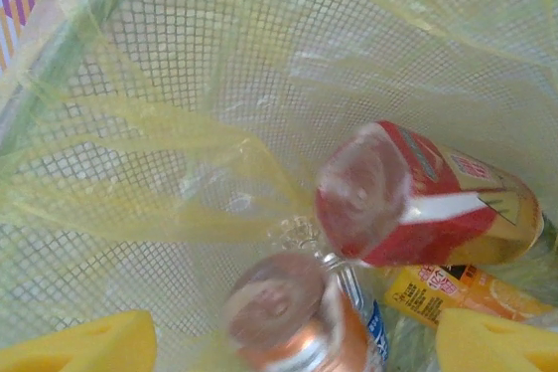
Tell me: left or right, which way does the bottle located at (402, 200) have to move in this photo to be in line with the gripper? -> left
Does shifting the gripper rightward move it away from the orange label? (yes/no) -> No.
Should the bottle go down or up in the frame in order to reach the orange label? -> down
If the bottle is the reference, is the orange label closer to the camera or farther away? -> farther
